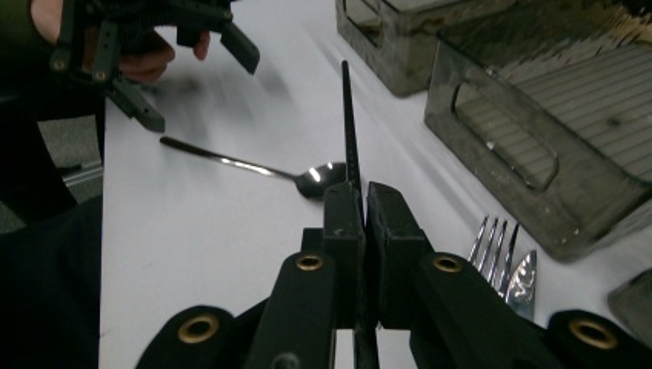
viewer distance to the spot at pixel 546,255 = 19.8 centimeters
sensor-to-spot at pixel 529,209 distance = 19.8 centimeters
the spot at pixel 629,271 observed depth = 18.7 centimeters
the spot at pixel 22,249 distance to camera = 30.0 centimeters
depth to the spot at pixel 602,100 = 27.6 centimeters
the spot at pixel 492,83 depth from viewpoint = 19.1 centimeters
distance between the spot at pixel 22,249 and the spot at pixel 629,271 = 46.0 centimeters
